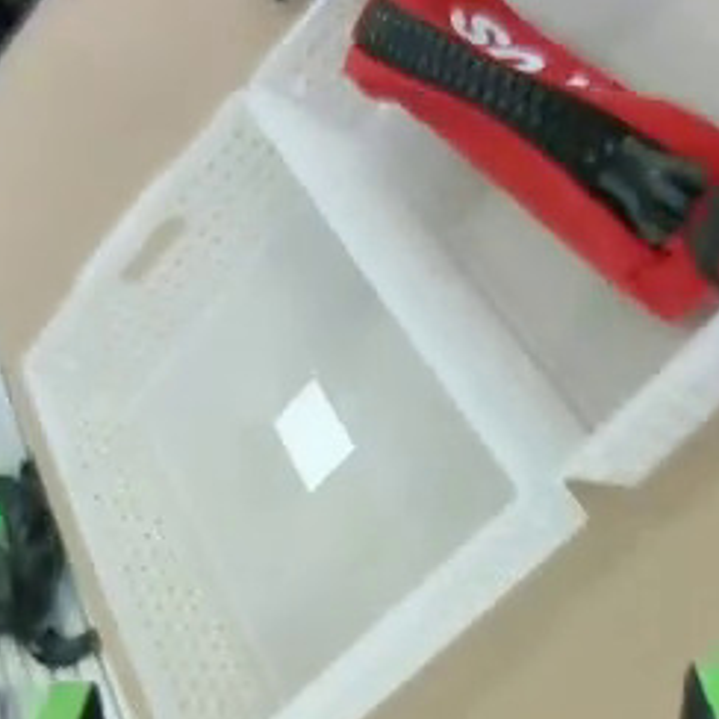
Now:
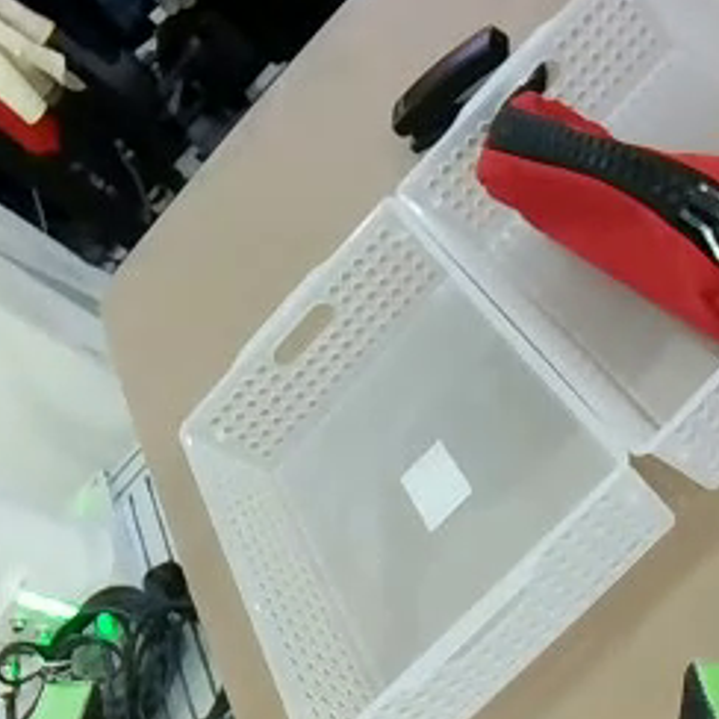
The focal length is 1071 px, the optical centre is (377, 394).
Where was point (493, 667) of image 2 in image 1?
[385, 681]
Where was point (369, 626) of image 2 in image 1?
[249, 596]
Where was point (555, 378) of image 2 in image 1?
[445, 366]
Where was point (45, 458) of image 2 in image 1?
out of view
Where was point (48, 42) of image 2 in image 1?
out of view
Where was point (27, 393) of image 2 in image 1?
out of view
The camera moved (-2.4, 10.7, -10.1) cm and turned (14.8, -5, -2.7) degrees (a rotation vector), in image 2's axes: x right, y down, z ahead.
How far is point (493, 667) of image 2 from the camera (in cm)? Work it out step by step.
In image 1: (385, 681)
Lens distortion: small
Corrected for the turn = (385, 681) rotated by (-14.8, 5, 2.7) degrees = (463, 1012)
Parallax in y = 1012 - 667 = 345 px
Pixels from centre = 1012 - 394 = 618 px
Depth = (focal length * move down - pixels from centre * move ahead) / parallax = (1071 * 10.7 - 618 * (-10.1)) / 345 = (11459.7 - (-6241.8)) / 345 = 17701.5 / 345 = 51.3 cm
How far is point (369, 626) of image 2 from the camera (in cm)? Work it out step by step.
In image 1: (249, 596)
Lens distortion: small
Corrected for the turn = (249, 596) rotated by (-14.8, 5, 2.7) degrees = (320, 897)
Parallax in y = 897 - 626 = 271 px
Pixels from centre = 897 - 394 = 503 px
Depth = (focal length * move down - pixels from centre * move ahead) / parallax = (1071 * 10.7 - 503 * (-10.1)) / 271 = (11459.7 - (-5080.3)) / 271 = 16540 / 271 = 61.0 cm
